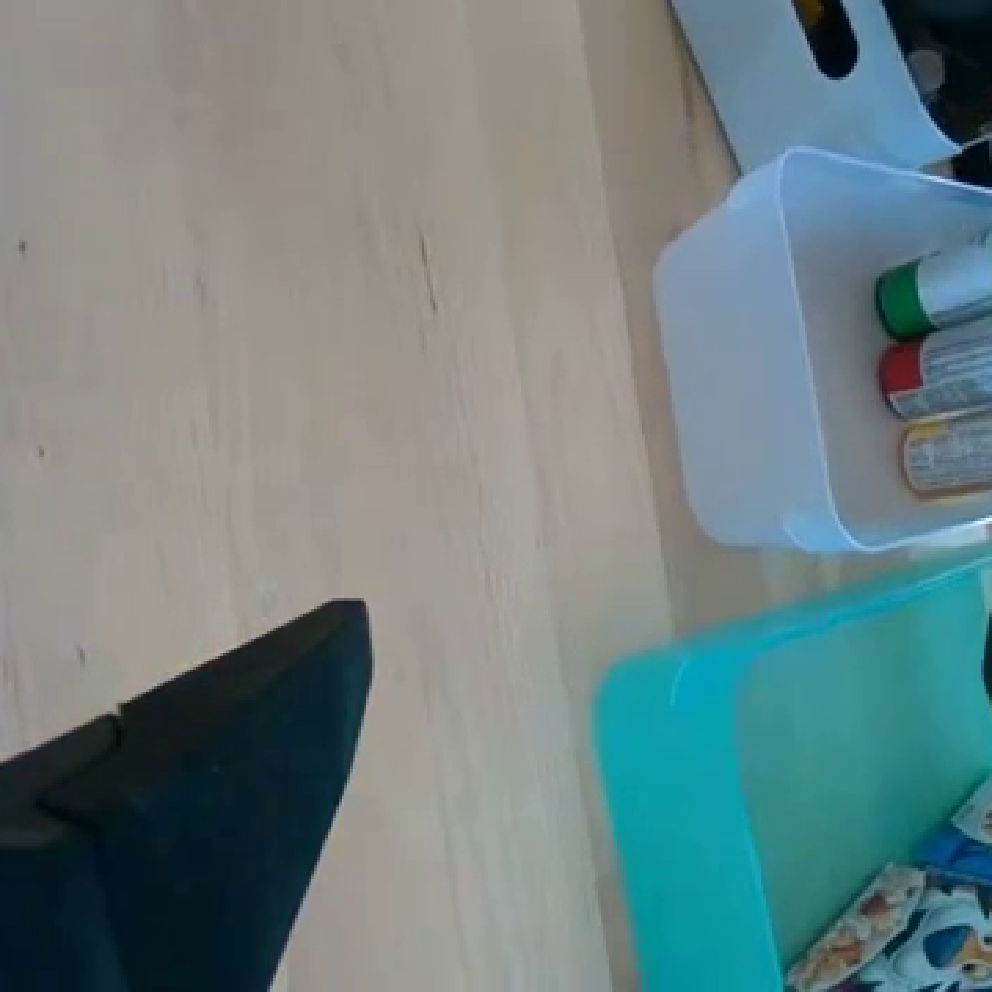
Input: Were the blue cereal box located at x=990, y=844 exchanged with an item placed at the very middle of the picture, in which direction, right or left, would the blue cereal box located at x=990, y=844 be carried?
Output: Left.
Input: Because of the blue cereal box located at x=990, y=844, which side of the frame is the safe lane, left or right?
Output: Left.
